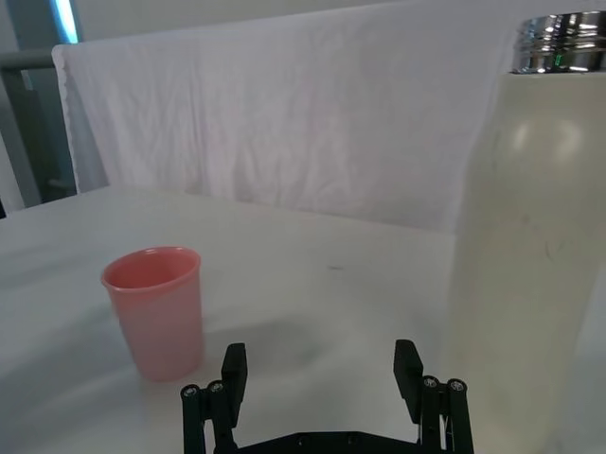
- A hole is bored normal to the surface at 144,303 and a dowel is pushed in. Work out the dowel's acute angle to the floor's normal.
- 81°
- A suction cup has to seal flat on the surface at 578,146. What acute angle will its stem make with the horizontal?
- 12°
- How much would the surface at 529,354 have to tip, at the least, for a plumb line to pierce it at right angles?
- 90°
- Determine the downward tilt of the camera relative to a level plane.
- 21°
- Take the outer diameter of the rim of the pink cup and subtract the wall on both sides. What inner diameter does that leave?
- 2.4 inches
